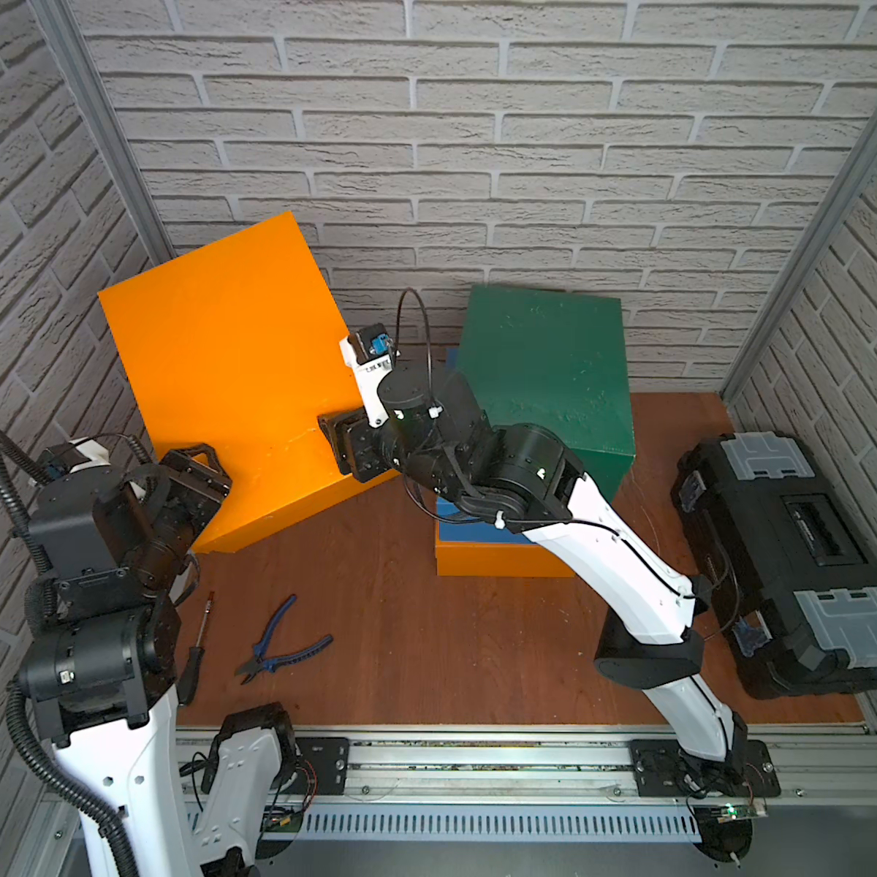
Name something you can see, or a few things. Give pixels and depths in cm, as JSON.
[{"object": "blue handled pliers", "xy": [256, 662], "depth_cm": 83.7}, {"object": "black plastic toolbox", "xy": [796, 596], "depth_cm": 73.9}]
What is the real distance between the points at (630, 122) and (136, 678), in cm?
95.2
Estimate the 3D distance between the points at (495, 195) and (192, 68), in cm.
49.2
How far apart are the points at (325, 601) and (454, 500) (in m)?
0.58
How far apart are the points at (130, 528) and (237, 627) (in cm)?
55.3
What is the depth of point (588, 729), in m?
0.81
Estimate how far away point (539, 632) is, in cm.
88.4
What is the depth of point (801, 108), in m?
0.81
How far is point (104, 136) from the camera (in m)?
0.81
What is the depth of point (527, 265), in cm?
103.2
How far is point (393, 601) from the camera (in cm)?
91.6
